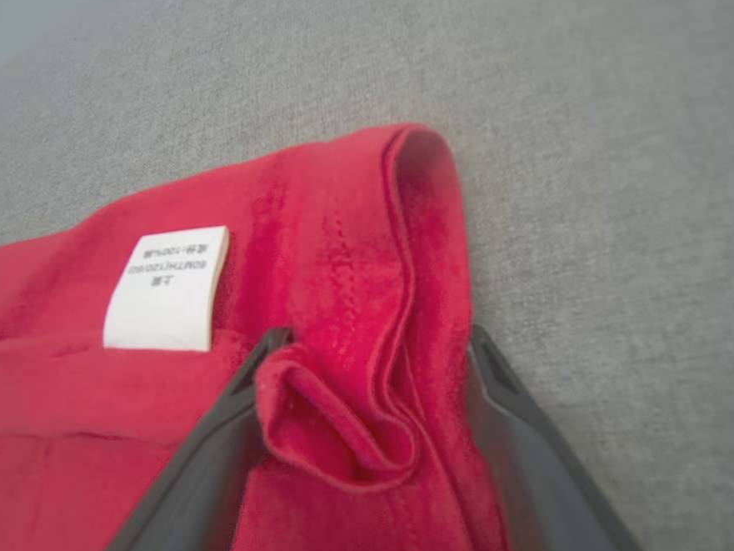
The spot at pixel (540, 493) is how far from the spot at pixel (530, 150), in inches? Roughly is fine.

Close to 3 in.

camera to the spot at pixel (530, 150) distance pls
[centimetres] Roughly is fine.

10 cm, roughly.

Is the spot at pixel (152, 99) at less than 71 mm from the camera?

No.

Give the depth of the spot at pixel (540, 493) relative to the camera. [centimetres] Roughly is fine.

I'd say 6 cm.

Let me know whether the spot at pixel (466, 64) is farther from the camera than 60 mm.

Yes.

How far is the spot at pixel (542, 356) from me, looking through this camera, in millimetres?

Around 79 mm.

